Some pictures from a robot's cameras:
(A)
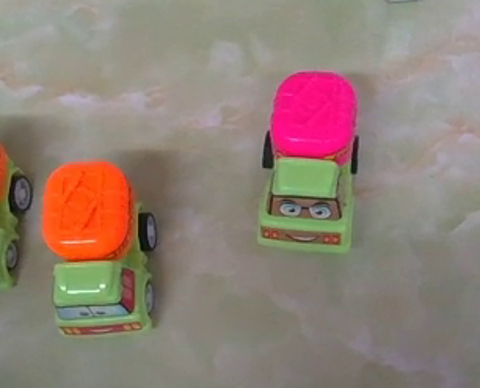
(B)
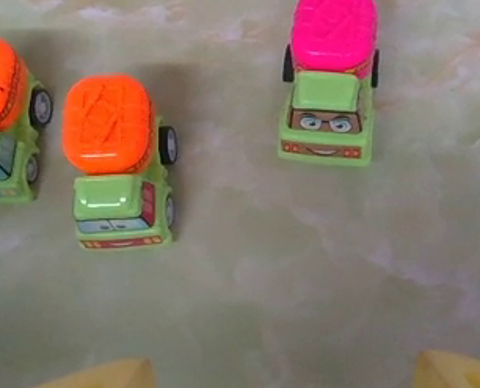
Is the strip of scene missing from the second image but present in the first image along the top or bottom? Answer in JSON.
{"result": "top"}

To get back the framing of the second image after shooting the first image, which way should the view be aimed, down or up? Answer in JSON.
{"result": "down"}

